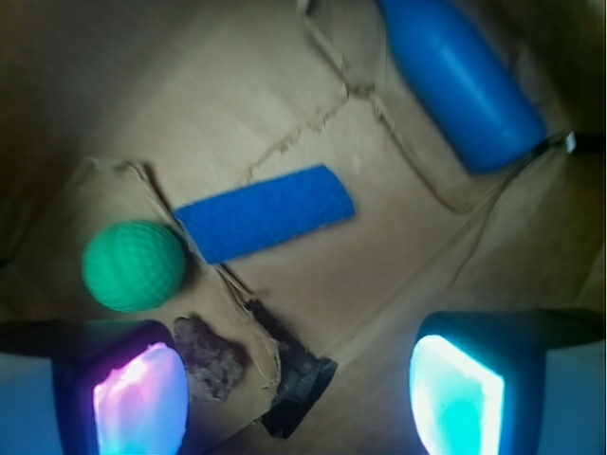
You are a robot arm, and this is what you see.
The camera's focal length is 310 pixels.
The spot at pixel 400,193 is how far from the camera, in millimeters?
149 millimeters.

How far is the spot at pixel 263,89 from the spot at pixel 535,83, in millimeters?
123 millimeters.

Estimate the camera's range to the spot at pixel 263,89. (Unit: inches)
5.8 inches.

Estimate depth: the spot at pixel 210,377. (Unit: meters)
0.129 meters.

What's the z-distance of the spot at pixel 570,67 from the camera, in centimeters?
10.5 centimeters.

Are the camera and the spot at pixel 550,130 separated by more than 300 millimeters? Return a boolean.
False

